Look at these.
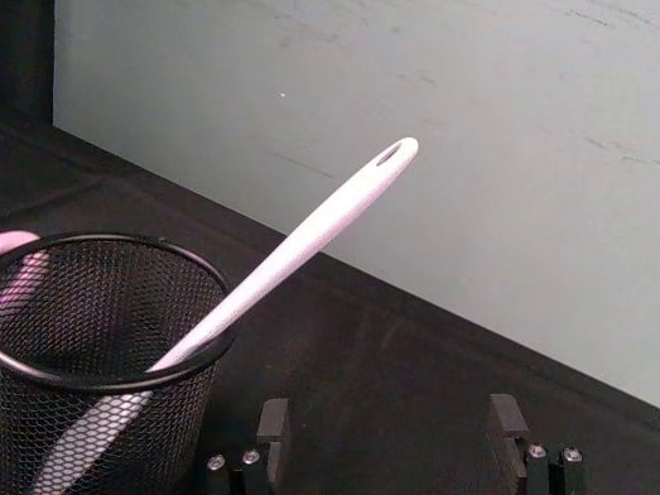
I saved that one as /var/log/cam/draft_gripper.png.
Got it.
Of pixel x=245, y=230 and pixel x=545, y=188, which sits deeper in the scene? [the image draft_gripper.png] Pixel x=545, y=188
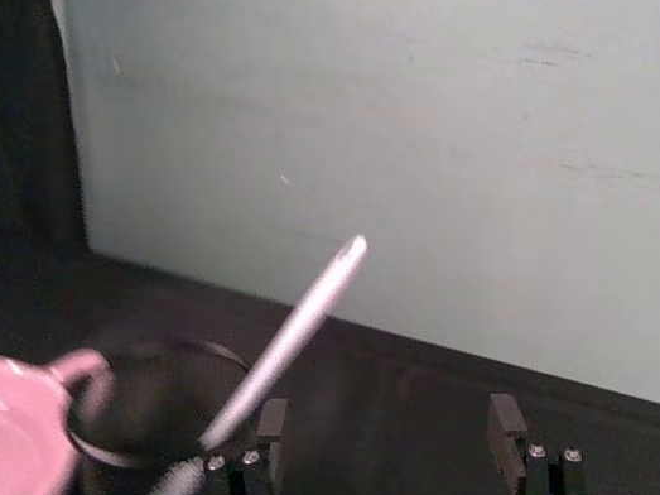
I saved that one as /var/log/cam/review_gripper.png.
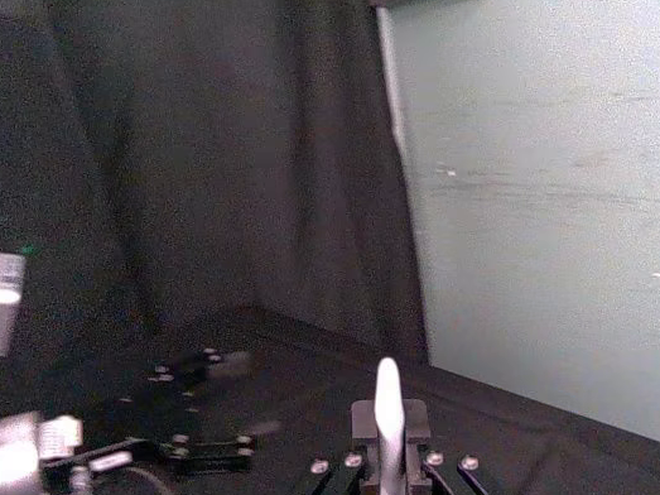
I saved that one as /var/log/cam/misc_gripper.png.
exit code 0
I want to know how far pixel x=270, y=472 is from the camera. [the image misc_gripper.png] Roughly 18.3 inches
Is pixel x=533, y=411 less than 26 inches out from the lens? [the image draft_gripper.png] Yes
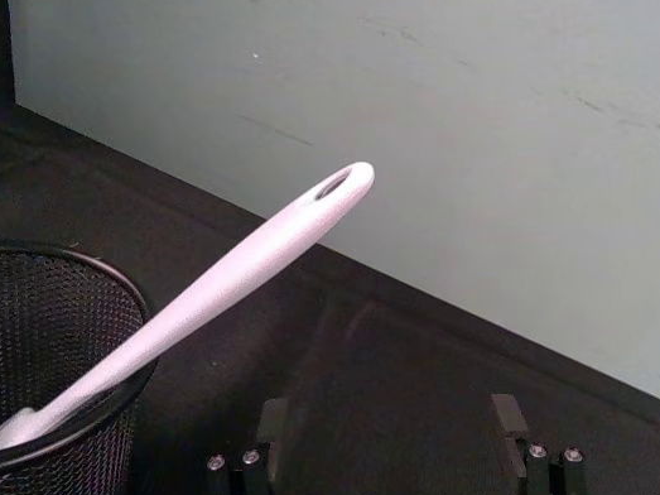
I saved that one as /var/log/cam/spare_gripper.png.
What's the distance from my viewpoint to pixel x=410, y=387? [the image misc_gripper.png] Roughly 21.6 inches
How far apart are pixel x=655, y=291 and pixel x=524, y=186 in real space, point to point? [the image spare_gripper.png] Roughly 8.9 inches
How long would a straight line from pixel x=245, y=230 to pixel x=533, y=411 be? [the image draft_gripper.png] Roughly 10.3 inches
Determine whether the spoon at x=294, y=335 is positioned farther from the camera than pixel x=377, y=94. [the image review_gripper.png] No
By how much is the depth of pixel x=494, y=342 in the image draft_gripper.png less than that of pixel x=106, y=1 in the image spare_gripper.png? 12.8 inches
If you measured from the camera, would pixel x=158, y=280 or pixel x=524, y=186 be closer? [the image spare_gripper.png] Pixel x=158, y=280
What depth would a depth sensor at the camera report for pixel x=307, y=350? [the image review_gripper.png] Roughly 17.6 inches
